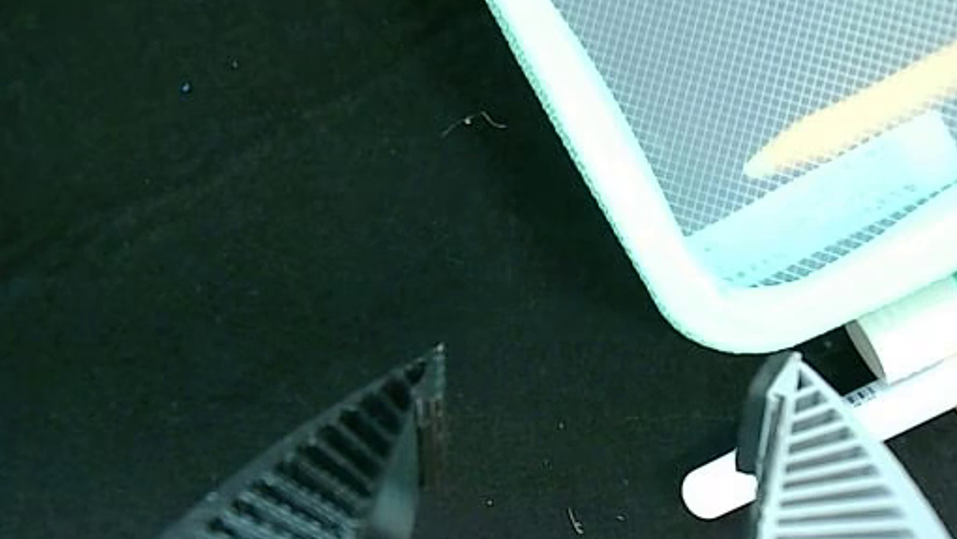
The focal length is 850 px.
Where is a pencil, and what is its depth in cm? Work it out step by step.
Pixel: (939, 83)
Edge pixels: (930, 54), (953, 97)
Apparent span = sqrt((953 - 930)**2 + (97 - 54)**2) = 49 px
Physical span ~ 1.0 cm
Distance from the camera = focal length * physical span / apparent span = 850 * 1.0 / 49 = 17.3 cm
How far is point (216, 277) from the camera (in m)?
0.200
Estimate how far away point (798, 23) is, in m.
0.183
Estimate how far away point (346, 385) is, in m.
0.200
